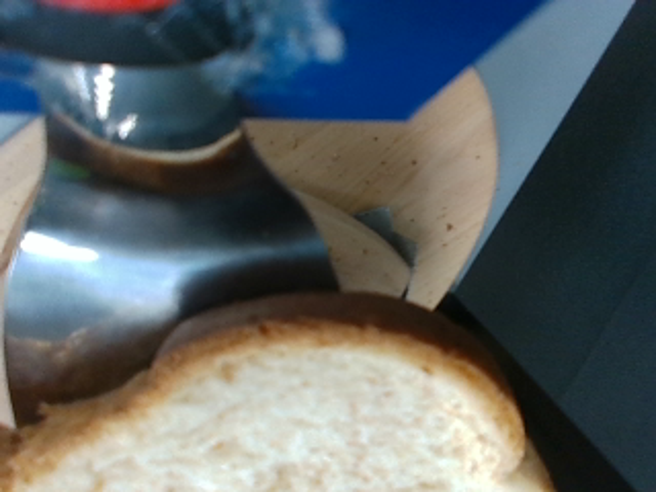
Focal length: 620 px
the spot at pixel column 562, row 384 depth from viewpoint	0.342 metres
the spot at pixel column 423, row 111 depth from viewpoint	0.173 metres
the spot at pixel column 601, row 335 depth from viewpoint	0.331 metres
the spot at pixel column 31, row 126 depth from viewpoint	0.146 metres
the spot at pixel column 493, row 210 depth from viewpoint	0.218 metres
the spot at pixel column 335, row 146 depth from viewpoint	0.170 metres
